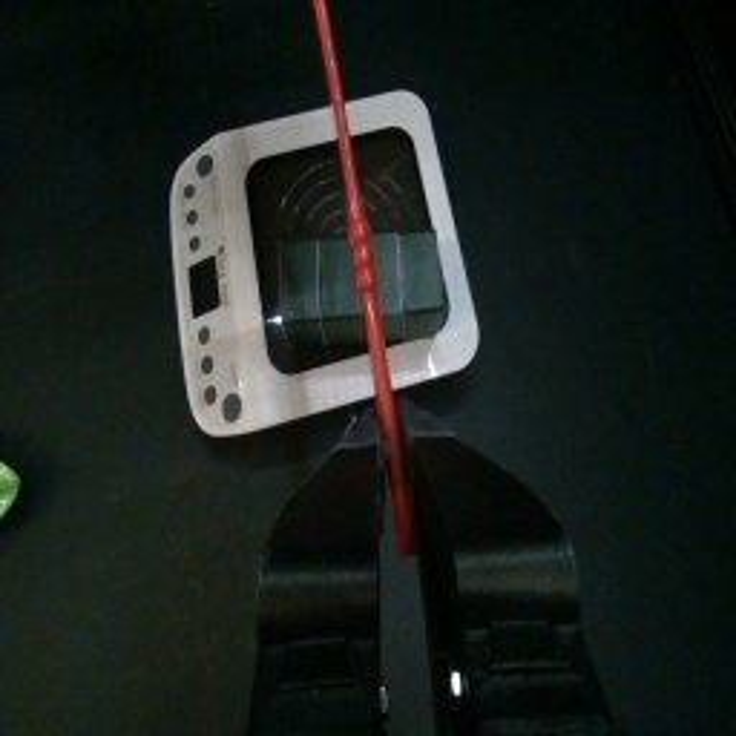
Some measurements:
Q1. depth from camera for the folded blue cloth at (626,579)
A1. I don't see a folded blue cloth.

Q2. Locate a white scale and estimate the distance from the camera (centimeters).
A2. (231,317), 29.0 cm

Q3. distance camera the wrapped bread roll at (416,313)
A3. I don't see the wrapped bread roll anywhere in the frame.

